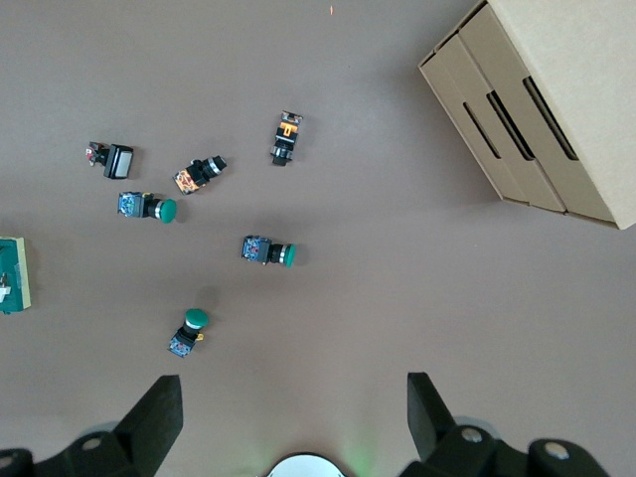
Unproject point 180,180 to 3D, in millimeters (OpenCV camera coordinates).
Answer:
(-210, -89, 575)

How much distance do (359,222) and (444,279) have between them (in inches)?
6.70

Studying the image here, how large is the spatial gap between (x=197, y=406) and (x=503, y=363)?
0.544 m

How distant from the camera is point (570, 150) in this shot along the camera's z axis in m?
0.343

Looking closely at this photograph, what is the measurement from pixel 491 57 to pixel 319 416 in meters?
0.610

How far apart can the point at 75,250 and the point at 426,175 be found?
22.88 inches

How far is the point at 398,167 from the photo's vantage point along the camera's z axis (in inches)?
23.21

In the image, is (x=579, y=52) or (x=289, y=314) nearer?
(x=579, y=52)

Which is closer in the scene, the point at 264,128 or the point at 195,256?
the point at 264,128

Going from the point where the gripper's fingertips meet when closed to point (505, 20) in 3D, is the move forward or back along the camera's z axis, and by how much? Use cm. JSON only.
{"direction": "forward", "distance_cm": 15.1}

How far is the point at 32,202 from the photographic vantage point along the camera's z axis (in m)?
0.612

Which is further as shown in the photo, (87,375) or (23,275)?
(87,375)

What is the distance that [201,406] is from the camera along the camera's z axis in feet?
2.253

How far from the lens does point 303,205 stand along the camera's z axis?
605 millimetres

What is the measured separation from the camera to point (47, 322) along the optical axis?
65.8 cm

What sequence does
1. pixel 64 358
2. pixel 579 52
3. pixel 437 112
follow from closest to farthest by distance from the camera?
pixel 579 52 → pixel 437 112 → pixel 64 358

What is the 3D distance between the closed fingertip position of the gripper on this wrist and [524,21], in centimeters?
33.5

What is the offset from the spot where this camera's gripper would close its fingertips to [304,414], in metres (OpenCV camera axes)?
(-0.018, 0.254, 0.522)

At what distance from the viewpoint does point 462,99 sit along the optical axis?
0.488 m

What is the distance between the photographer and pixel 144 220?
0.615 m

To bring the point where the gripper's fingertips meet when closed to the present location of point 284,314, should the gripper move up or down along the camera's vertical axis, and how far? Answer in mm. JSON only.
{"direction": "down", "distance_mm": 65}

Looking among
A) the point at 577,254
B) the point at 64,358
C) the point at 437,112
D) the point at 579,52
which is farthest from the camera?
the point at 64,358

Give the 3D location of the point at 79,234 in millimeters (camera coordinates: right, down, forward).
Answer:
(-392, -10, 622)

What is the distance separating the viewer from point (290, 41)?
1.814 ft

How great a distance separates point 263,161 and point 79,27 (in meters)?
0.326

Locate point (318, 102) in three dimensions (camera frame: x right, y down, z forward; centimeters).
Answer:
(-0.3, -20.4, 57.1)

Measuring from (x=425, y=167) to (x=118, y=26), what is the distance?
0.498 m
